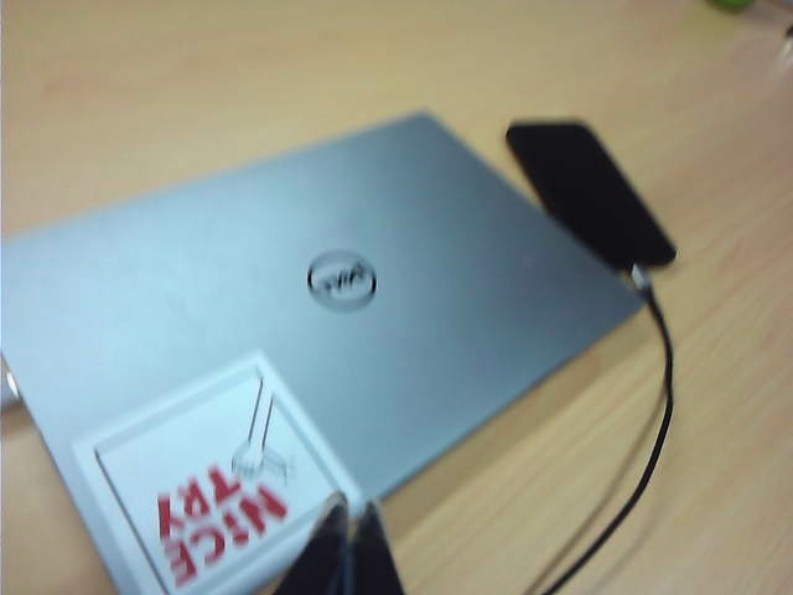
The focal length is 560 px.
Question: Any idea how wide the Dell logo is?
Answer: 0.039 meters

